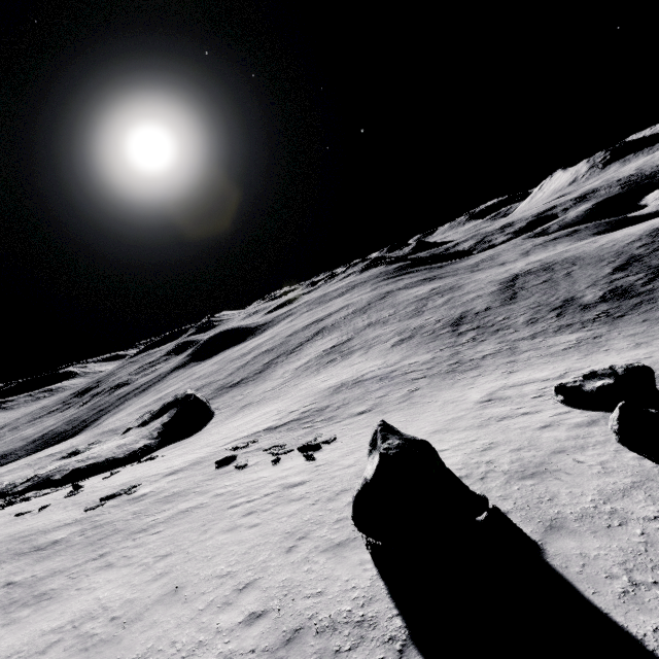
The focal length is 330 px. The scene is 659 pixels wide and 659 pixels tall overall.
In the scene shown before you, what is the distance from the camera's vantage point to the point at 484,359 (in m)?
27.3

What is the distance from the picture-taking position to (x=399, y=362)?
111 feet

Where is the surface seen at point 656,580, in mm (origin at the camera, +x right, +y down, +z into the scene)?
(5411, 4149, 5453)

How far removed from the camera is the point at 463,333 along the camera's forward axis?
38000mm

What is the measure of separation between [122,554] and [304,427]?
13158 mm

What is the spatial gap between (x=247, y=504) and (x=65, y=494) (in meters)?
20.0

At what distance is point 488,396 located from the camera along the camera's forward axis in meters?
18.9

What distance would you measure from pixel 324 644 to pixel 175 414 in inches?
1838

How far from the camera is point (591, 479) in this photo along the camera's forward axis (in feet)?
28.1

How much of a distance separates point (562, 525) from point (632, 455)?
13.9 ft

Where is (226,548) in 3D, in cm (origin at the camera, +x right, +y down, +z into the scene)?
(-305, 646, 973)

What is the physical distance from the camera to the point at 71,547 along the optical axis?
517 inches

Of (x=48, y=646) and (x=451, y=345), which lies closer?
(x=48, y=646)

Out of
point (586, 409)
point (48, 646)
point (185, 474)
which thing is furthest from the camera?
point (185, 474)

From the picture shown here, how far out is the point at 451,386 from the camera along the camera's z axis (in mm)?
22766

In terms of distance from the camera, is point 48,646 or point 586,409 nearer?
point 48,646

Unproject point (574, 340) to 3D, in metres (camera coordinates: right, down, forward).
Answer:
(19.66, 0.87, 26.48)

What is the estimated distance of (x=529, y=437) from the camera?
40.1 feet

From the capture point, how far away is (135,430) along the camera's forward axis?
162ft

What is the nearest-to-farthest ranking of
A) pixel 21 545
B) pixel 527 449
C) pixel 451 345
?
pixel 527 449
pixel 21 545
pixel 451 345

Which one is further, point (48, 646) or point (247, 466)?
point (247, 466)

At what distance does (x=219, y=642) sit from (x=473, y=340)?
33.2m

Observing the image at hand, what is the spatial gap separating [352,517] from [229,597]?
3385 mm
